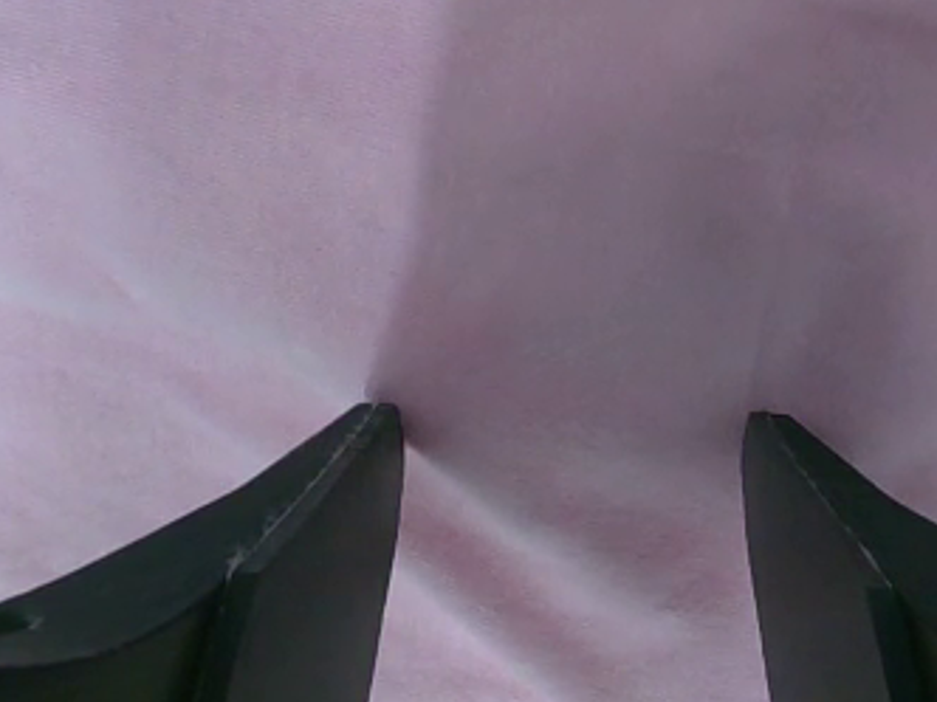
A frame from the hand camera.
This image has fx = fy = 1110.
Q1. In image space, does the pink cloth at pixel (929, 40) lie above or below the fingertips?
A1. Above.

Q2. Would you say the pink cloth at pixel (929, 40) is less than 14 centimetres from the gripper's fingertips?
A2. Yep.

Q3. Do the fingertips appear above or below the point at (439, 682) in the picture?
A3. Above.

